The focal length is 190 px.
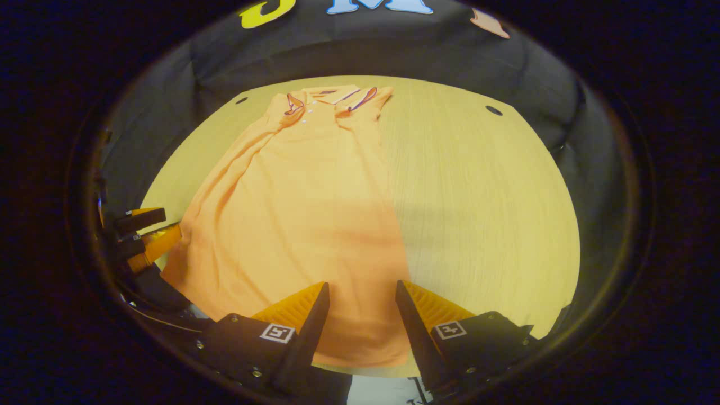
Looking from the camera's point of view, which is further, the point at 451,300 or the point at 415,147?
the point at 415,147

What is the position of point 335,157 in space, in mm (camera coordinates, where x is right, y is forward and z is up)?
(-35, 237, 77)

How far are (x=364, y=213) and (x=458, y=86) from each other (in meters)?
0.614

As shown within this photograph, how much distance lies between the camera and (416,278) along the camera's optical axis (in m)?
0.155

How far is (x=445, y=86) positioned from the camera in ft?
1.355

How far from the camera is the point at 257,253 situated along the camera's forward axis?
0.549 ft

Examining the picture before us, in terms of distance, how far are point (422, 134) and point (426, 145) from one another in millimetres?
31

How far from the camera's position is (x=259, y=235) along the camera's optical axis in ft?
0.584

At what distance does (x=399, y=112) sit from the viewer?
305mm

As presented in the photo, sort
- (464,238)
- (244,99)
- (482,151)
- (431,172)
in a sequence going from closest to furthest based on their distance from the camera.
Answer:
1. (464,238)
2. (431,172)
3. (482,151)
4. (244,99)

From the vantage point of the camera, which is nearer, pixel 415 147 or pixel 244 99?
pixel 415 147

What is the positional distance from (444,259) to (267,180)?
24.1 centimetres

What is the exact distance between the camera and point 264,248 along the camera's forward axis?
0.170 meters

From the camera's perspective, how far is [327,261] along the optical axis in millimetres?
164

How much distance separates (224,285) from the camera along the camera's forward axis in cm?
14.4

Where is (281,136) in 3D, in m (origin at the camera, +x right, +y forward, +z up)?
(-0.138, 0.272, 0.139)

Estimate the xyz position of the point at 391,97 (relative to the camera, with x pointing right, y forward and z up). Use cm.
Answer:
(7.1, 34.7, 29.2)

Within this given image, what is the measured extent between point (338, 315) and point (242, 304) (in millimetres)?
106

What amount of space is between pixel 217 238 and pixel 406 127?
1.126 ft

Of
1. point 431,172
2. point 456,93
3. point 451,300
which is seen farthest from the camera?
point 456,93

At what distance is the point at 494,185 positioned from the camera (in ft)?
0.671

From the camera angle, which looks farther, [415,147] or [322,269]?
[415,147]

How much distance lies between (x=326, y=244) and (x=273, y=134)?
0.250 metres
